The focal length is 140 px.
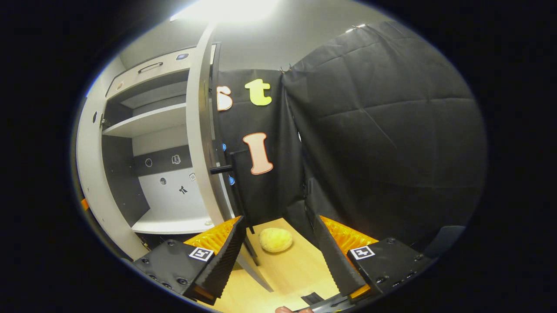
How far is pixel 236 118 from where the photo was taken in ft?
2.934

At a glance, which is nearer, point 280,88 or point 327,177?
point 327,177

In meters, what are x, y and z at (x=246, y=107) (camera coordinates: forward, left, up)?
(0.930, 0.243, 0.437)

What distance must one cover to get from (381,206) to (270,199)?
0.764m

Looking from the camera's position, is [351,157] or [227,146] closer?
[351,157]

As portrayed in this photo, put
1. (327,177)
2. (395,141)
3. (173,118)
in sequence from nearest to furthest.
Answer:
(173,118), (395,141), (327,177)

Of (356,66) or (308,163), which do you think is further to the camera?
(308,163)

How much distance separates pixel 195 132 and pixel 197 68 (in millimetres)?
93

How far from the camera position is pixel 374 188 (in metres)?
0.566

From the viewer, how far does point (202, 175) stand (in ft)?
0.415

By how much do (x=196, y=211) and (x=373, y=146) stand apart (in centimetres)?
87.6

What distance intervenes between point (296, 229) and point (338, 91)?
1.159 meters

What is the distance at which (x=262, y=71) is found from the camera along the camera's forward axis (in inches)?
39.40

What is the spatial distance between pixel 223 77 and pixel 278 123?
2.068 feet

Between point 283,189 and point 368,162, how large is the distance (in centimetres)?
67.3

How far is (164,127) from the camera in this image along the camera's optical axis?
41.1cm

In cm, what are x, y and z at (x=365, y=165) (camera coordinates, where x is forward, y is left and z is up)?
(59.3, -41.8, -3.0)

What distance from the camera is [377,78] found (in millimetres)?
406

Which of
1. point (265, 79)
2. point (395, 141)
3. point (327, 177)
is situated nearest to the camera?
point (395, 141)

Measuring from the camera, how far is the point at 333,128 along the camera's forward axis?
72.2cm

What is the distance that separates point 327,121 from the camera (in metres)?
0.747

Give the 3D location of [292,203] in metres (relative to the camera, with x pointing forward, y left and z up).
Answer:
(1.058, -0.098, -0.389)

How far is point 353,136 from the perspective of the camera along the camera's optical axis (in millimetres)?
613
